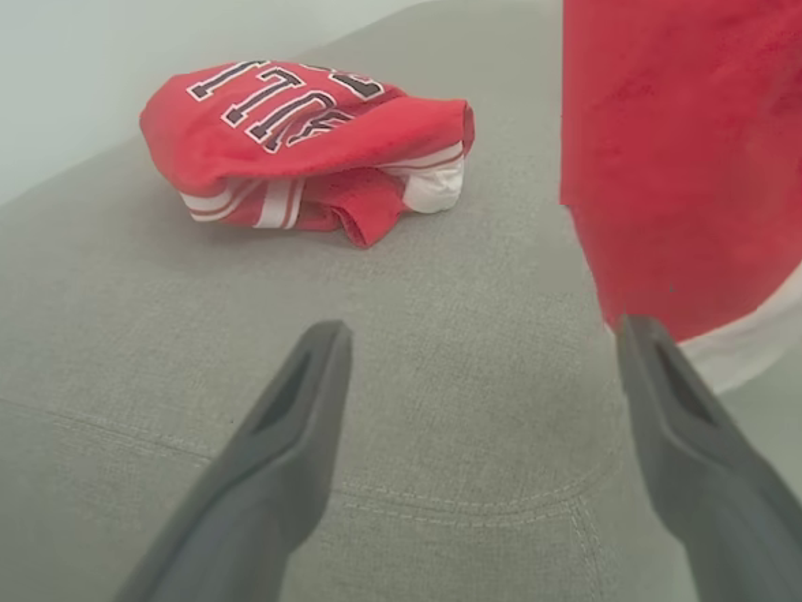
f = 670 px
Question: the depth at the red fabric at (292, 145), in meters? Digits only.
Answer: 0.407

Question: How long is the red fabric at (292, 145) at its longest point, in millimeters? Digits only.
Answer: 190

